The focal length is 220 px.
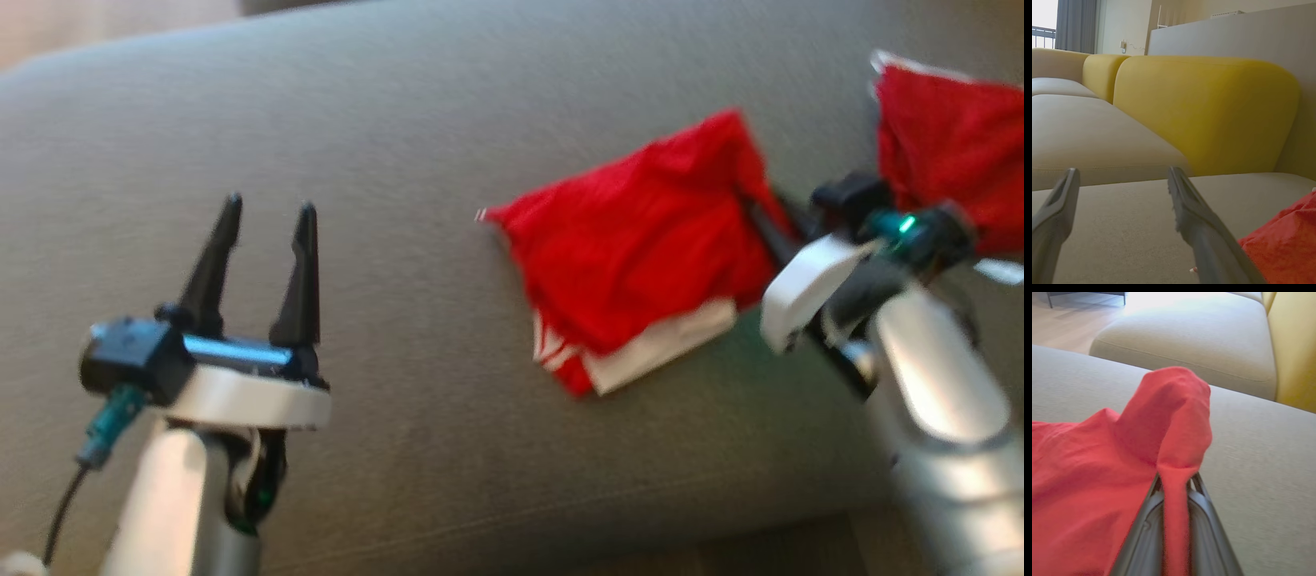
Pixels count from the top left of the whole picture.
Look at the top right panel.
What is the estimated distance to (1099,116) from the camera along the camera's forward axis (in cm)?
101.0

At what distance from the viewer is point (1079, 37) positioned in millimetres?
3311

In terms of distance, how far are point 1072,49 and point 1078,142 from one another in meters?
3.278

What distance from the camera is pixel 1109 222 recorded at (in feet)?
1.045

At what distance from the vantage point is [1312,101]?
0.844 meters

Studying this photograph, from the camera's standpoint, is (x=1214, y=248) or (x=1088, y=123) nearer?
(x=1214, y=248)

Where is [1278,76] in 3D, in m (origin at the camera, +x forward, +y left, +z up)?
(0.786, -0.315, 0.202)

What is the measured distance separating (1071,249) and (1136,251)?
0.083 metres

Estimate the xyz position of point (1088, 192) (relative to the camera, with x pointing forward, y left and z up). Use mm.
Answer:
(400, 160, -95)

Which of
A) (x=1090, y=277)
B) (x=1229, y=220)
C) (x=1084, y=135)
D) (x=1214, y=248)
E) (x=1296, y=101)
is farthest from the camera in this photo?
(x=1296, y=101)

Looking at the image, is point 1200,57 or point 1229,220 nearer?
point 1229,220

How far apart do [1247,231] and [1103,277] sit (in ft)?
0.776

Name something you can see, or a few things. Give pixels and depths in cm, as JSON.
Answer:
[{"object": "yellow backrest", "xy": [1204, 109], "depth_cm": 80.9}]

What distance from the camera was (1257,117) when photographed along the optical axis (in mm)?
784

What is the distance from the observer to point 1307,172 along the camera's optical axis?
0.847m

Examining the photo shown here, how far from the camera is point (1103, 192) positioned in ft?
1.332

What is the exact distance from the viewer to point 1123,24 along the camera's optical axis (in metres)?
2.342

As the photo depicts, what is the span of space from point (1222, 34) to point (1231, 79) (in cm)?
56.2
